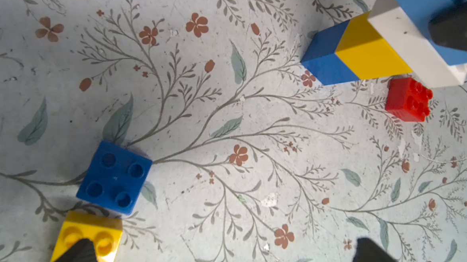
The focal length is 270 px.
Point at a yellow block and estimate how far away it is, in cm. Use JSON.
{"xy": [372, 48], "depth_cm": 16.8}
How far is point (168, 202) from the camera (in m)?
0.18
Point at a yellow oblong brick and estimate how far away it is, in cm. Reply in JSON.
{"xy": [102, 227], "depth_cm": 15.0}
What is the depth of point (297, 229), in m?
0.22
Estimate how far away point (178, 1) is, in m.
0.19
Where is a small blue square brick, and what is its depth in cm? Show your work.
Pixel: (114, 176)
Opposite edges: (89, 168), (141, 191)
Size in the image = √((141 − 89)² + (191 − 168)²) = 57 px
Actual size ≈ 3.1 cm
Depth = focal length × actual size / size in the image = 270 × 3.1 / 57 = 14.7 cm
